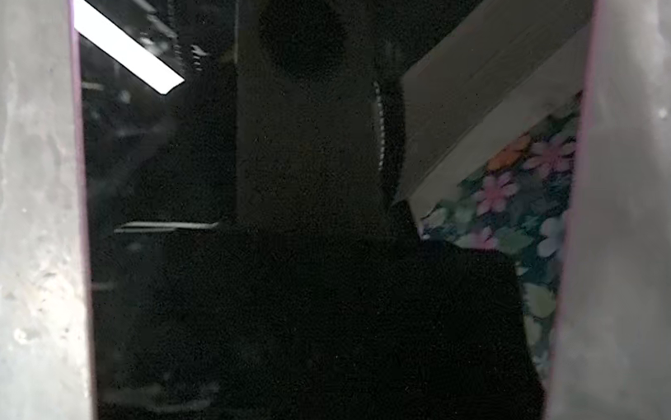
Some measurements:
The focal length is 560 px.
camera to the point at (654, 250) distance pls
Approx. 12.4 cm

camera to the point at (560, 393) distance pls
Approx. 12.2 cm

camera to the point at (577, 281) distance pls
Approx. 12.3 cm

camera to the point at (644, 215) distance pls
Approx. 12.4 cm

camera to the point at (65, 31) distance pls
Approx. 12.4 cm

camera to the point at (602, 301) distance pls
Approx. 12.3 cm

